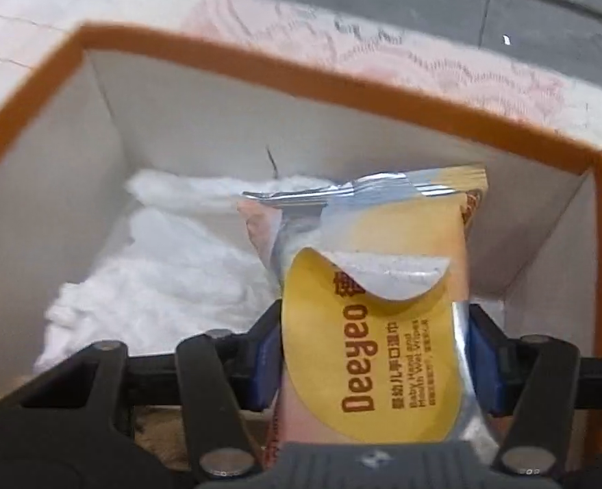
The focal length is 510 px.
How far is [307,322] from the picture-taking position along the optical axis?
11.3 centimetres

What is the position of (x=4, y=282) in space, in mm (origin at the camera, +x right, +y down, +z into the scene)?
(-117, 17, 177)

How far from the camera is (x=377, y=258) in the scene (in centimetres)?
11.5

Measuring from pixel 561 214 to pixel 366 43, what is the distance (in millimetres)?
218

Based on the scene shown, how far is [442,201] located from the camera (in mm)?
126

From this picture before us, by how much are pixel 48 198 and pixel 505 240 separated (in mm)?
186

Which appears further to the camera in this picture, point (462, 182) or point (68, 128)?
point (68, 128)

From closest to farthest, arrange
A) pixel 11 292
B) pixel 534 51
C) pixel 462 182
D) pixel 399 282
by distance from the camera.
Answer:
pixel 399 282 → pixel 462 182 → pixel 11 292 → pixel 534 51

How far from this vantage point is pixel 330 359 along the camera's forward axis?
11.1cm

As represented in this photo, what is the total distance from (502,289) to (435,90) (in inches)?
5.97

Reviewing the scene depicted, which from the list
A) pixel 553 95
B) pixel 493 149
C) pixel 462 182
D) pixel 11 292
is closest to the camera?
pixel 462 182

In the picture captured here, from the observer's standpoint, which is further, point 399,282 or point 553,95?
point 553,95

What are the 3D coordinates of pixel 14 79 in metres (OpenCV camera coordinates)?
(-0.214, -0.111, 0.318)

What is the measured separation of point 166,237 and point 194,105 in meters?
0.05

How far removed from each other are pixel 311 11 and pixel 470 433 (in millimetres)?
333

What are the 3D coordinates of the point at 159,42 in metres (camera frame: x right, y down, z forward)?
(-0.054, -0.072, 0.174)

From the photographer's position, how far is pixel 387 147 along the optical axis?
179 mm

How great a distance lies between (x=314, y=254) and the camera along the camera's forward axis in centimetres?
11.7

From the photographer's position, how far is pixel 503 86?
0.32 meters

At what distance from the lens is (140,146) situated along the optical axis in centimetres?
22.9

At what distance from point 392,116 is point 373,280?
0.08 metres

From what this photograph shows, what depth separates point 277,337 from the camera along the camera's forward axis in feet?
0.37

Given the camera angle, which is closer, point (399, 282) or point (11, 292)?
point (399, 282)
